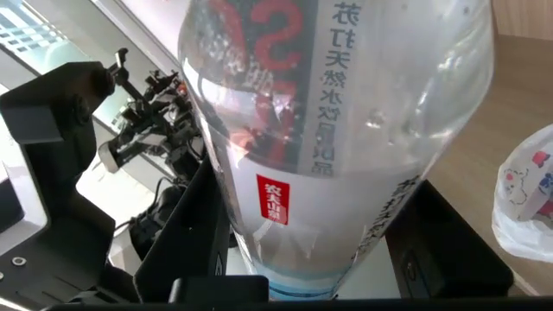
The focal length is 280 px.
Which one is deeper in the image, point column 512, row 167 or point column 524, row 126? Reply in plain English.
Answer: Comparing point column 524, row 126 with point column 512, row 167, the object at greater depth is point column 524, row 126.
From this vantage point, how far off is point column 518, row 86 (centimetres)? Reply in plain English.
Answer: The distance between the lens and point column 518, row 86 is 65.6 centimetres.
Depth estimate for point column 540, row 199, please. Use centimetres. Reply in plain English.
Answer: The camera sees point column 540, row 199 at a depth of 46.4 centimetres.
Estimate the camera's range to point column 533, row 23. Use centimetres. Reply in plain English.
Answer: Seen from the camera, point column 533, row 23 lies at a depth of 63.6 centimetres.
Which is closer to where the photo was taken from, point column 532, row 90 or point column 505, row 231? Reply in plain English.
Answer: Of point column 532, row 90 and point column 505, row 231, the one in front from the camera's view is point column 505, row 231.
